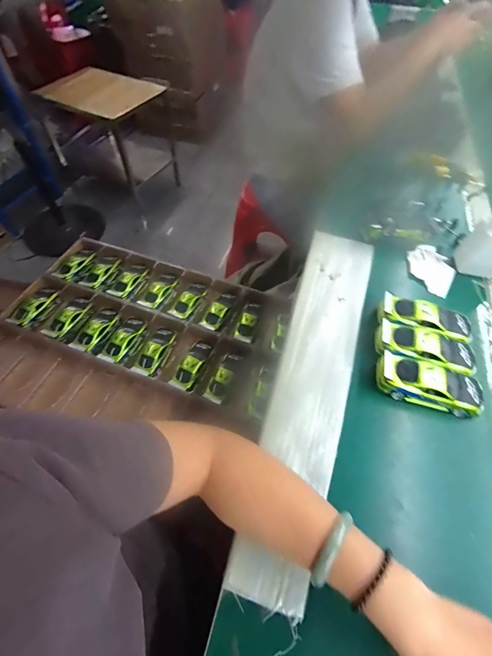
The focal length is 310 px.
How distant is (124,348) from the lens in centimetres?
67.2

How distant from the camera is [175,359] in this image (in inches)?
26.67

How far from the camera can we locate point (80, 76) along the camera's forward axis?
149.8 cm

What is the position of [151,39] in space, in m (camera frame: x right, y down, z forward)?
(-0.590, -1.807, 1.953)

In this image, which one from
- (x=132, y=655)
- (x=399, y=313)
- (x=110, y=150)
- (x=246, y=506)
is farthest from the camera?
(x=110, y=150)

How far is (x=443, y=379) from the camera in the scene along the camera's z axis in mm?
392

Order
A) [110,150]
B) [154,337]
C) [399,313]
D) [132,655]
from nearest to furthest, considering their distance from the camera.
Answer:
[132,655] → [399,313] → [154,337] → [110,150]

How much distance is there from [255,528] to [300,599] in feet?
0.238

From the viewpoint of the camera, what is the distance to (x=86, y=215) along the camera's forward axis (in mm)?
1529

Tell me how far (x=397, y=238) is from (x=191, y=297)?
17.94 inches

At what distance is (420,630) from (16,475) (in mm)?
302

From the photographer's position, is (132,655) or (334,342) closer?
(132,655)

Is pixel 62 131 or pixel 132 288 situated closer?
pixel 132 288

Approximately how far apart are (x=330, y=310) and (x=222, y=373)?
0.880 ft

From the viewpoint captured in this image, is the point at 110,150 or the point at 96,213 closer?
the point at 96,213

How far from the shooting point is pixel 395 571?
25.2 cm

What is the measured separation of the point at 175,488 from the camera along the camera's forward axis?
0.282m

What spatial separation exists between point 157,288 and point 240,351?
265mm

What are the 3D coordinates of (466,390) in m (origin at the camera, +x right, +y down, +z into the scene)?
(0.275, 0.079, 0.390)

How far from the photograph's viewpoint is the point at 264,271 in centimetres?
111.8

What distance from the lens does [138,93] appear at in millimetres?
1395

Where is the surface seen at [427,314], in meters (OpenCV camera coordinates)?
(0.258, -0.018, 0.443)

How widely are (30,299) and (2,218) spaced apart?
1204 millimetres
